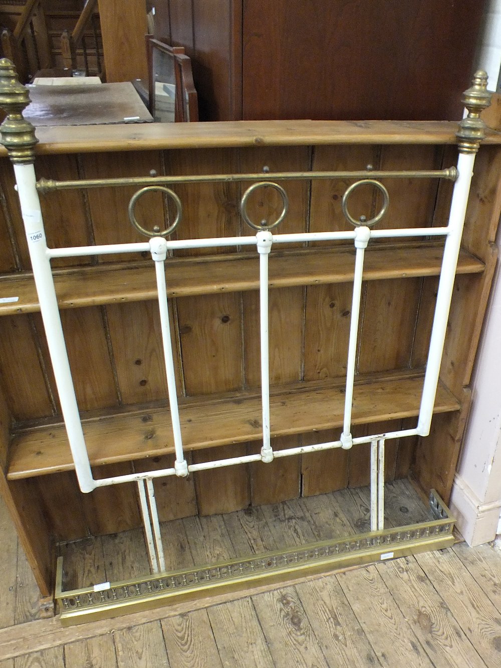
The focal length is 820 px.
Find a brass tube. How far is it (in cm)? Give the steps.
Location: (240, 177)
Opposite edges: (37, 184), (454, 174)
Size in the image = √((454 - 37)² + (184 - 174)²) = 417 px
Physical size ≈ 87.6 cm
Depth = focal length · physical size / size in the image = 820 · 87.6 / 417 = 172.3 cm
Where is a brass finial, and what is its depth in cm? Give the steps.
Location: (473, 118)
Opposite edges: (467, 152), (482, 69)
Size in the image = √((482 - 467)² + (152 - 69)²) = 84 px
Physical size ≈ 18.2 cm
Depth = focal length · physical size / size in the image = 820 · 18.2 / 84 = 177.7 cm
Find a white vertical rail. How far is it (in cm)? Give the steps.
Location: (53, 319)
Opposite edges: (21, 164), (85, 490)
Size in the image = √((85 - 21)² + (490 - 164)²) = 332 px
Physical size ≈ 71.0 cm
Depth = focal length · physical size / size in the image = 820 · 71.0 / 332 = 175.4 cm
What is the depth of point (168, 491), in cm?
231.1
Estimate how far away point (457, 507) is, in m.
2.328
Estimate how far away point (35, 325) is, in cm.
195.1
